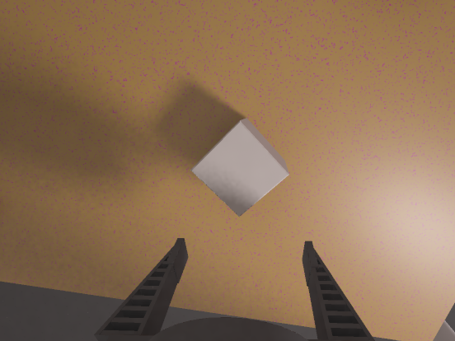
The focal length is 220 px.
Robot self-check: advance 10 cm in gripper direction; still short of the spot at pixel (x=4, y=253)?
No.
Tell me the along-axis distance from the gripper's tips to the spot at pixel (x=33, y=263). I need it in centimeters. No need to be exact.
5
Starting from the current fingertip position, how should the arm move in the gripper frame to reach the block? I need it in centimeters. No need to be exact. Use signs: + is left and up and forward.
0, 5, 2
